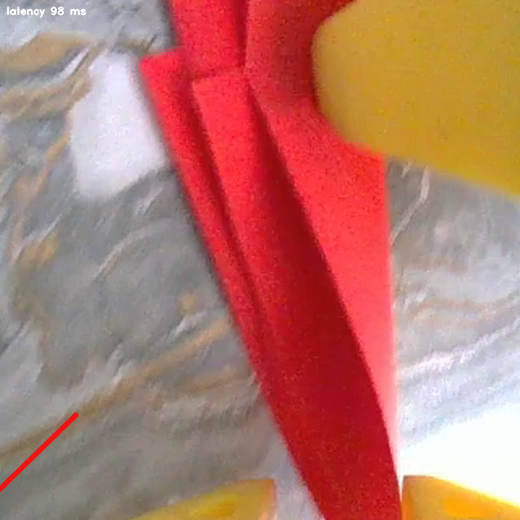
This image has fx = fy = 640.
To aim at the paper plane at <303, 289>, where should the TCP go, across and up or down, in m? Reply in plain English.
Pointing the fingers straight at the paper plane at <303, 289> calls for a shift of 0.005 m left and 0.027 m up.
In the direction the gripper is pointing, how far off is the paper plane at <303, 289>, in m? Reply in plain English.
Moving straight along its axis, the tool tip reaches the level of the paper plane at <303, 289> after 0.018 m.
